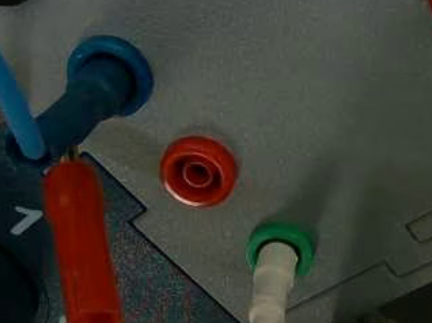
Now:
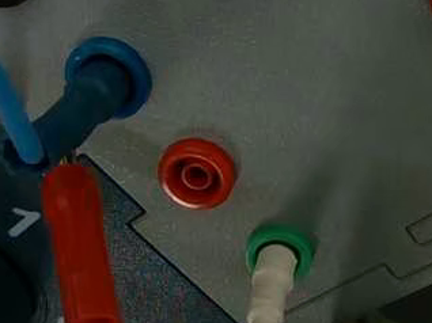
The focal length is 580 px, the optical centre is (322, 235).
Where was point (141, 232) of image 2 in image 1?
[143, 230]
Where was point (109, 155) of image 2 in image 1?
[110, 153]
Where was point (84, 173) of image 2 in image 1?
[86, 170]
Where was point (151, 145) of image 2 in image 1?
[153, 143]
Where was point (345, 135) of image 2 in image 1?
[346, 132]
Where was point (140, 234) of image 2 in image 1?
[142, 232]
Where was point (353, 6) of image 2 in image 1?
[353, 4]
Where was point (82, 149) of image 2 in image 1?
[83, 147]
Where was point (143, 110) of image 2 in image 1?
[144, 108]
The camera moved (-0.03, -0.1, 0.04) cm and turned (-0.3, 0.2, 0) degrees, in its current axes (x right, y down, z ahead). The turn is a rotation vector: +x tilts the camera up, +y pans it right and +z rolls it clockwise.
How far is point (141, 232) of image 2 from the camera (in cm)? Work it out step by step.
In image 1: (143, 230)
Lens distortion: small
With the camera's turn undone = (143, 230) rotated by (0.3, -0.2, 0) degrees = (141, 227)
Parallax in y = 227 − 232 = -5 px, too small to triangulate
Depth ≈ 11.9 cm
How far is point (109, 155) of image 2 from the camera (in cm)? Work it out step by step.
In image 1: (110, 153)
Lens distortion: small
With the camera's turn undone = (110, 153) rotated by (0.3, -0.2, 0) degrees = (108, 150)
Parallax in y = 150 − 155 = -5 px, too small to triangulate
Depth ≈ 10.8 cm
